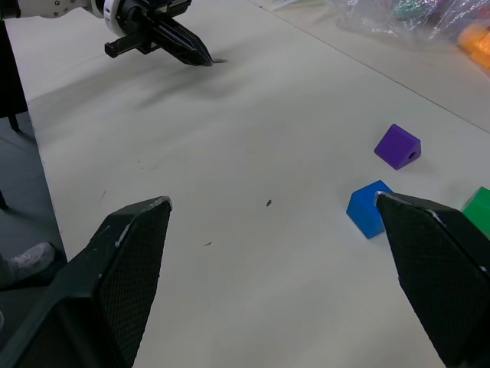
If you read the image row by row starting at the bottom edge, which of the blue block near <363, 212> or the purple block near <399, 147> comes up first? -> the blue block
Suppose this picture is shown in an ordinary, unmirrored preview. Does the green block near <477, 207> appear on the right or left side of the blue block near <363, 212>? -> right
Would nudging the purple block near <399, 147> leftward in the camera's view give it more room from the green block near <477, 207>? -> yes
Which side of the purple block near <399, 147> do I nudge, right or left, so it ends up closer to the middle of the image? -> right
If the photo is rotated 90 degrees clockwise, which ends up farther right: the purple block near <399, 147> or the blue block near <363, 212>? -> the purple block
